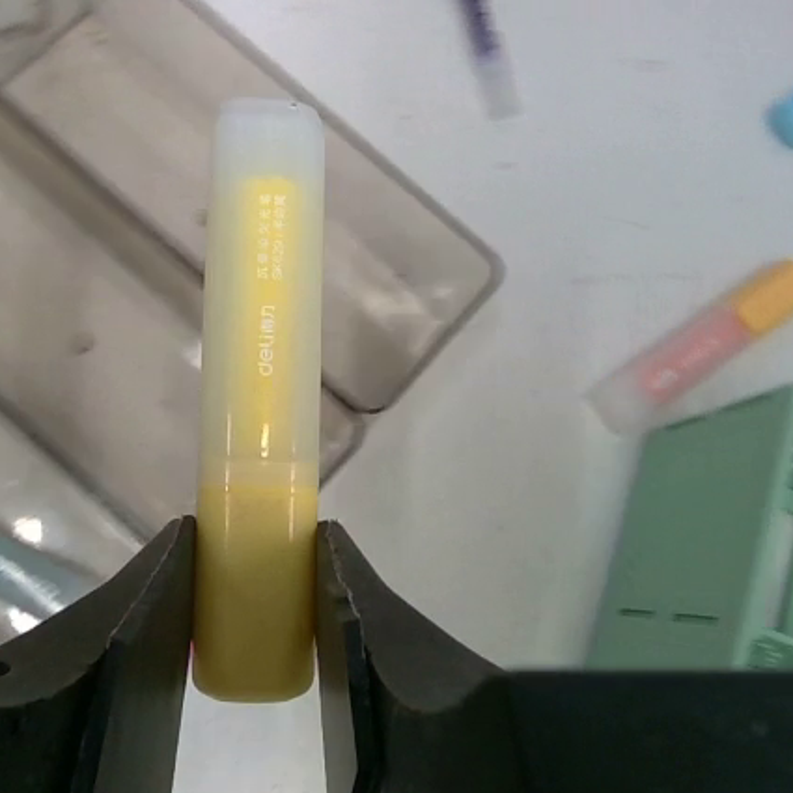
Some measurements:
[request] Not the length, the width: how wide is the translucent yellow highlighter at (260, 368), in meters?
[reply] 0.022
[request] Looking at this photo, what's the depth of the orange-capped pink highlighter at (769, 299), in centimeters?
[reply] 32.1
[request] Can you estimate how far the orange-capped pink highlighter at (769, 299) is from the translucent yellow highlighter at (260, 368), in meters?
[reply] 0.292
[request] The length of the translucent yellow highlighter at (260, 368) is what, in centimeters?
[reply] 11.5
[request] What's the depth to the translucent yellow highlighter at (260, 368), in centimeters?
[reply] 13.6
